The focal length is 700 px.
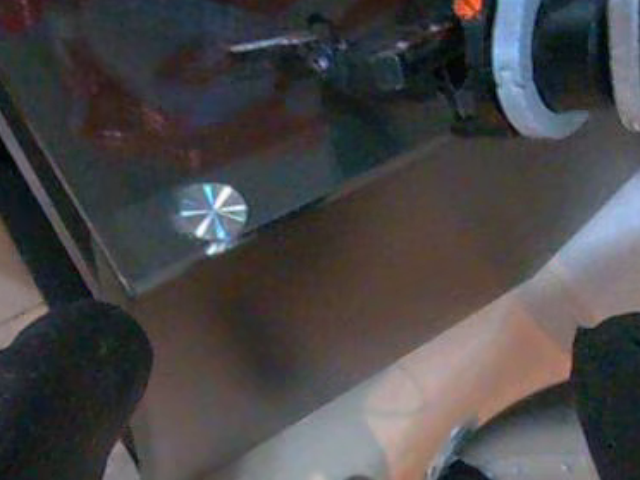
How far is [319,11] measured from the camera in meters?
0.330

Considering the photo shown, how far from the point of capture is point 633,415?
87mm

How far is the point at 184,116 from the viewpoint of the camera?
0.303 metres

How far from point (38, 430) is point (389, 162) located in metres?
0.242

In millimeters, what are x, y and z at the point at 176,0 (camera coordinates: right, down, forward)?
(-67, -111, 329)

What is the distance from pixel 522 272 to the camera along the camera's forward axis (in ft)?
2.643

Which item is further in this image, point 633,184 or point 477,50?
point 633,184

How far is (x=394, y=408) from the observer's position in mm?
800

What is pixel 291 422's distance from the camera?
2.438ft

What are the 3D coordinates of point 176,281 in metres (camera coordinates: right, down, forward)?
(-0.059, 0.017, 0.283)

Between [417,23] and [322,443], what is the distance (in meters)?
0.573

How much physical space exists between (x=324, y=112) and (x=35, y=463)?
0.253 m

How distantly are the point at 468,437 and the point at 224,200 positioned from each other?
11.78 inches

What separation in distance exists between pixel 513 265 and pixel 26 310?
55.2 cm

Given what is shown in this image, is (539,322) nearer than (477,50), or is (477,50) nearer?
(477,50)

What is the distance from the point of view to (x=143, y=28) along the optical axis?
320 millimetres

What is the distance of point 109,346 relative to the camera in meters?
0.091

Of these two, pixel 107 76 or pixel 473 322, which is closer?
pixel 107 76

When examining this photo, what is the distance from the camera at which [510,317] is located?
0.870 m

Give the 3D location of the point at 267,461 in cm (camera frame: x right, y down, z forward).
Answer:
(-5.8, 24.4, 75.3)

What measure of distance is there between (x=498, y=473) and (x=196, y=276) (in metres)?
0.264
